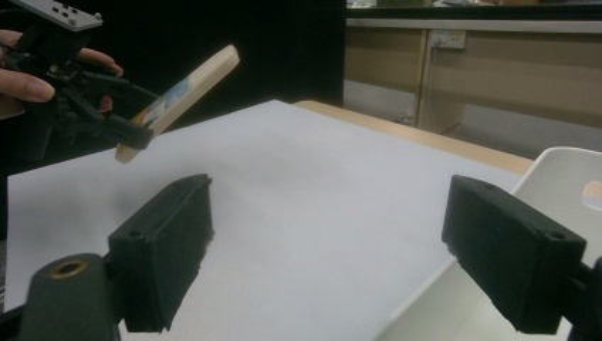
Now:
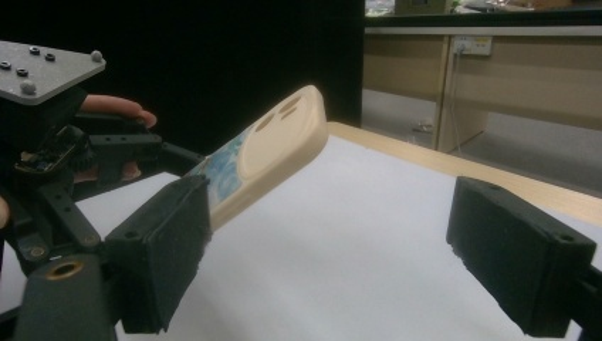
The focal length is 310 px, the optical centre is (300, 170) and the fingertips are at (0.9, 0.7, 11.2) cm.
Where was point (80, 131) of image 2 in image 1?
[79, 65]
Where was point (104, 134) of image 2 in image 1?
[92, 71]
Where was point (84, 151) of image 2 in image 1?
[80, 78]
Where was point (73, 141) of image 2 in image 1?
[76, 69]
